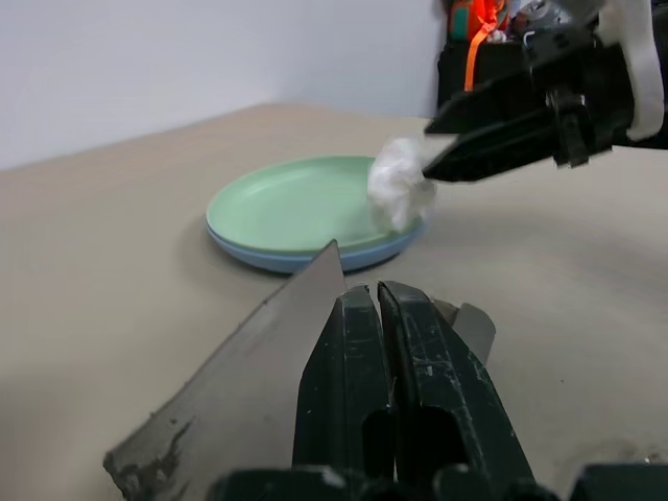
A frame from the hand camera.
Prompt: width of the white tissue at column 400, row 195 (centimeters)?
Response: 4.2 cm.

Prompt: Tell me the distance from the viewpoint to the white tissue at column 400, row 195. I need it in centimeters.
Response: 25.9 cm.

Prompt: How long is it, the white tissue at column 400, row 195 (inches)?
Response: 2.3 in.

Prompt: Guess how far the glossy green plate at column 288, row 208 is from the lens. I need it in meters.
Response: 0.370 m.

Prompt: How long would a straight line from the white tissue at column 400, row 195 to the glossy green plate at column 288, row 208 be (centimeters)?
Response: 13.9 cm.

